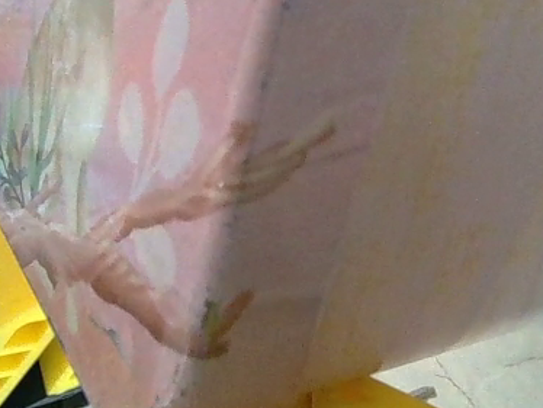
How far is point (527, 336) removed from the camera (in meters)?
0.114

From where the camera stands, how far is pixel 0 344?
149mm

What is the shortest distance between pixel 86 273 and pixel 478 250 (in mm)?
52

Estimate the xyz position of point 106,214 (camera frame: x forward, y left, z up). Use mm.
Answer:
(68, 19, -1)

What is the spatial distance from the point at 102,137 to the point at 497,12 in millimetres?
47

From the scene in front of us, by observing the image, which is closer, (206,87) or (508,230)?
(206,87)

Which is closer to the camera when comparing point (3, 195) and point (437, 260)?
point (437, 260)

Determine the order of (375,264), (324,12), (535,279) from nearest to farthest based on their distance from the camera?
1. (324,12)
2. (375,264)
3. (535,279)

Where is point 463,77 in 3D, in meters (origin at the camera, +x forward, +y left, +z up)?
(0.059, -0.021, 0.013)

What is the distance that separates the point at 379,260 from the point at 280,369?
0.016 m

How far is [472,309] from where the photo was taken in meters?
0.085

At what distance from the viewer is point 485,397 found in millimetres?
122

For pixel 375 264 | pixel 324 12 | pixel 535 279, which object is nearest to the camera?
pixel 324 12

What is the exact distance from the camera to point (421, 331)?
0.080 meters

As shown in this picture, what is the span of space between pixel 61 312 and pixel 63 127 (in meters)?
0.026

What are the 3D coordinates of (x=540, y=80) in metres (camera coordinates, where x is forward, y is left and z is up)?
(0.068, -0.033, 0.015)

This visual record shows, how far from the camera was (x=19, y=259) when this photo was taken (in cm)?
9.9

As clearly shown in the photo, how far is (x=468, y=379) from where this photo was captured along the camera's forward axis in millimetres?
126

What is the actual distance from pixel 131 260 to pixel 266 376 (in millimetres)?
19

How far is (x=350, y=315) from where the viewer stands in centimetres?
6.7

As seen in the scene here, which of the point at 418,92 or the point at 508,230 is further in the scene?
the point at 508,230

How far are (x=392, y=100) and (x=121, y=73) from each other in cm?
3.1

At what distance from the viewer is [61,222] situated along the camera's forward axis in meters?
0.082
